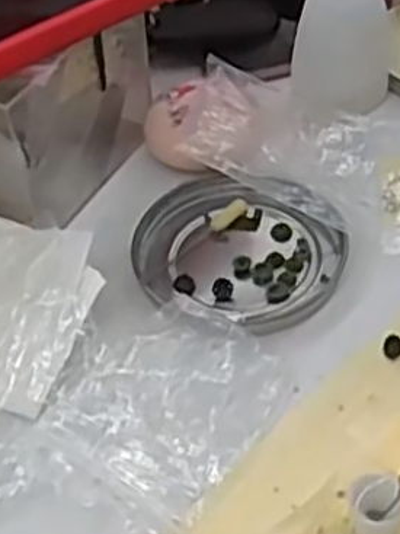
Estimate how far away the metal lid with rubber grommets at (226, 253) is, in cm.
36.3
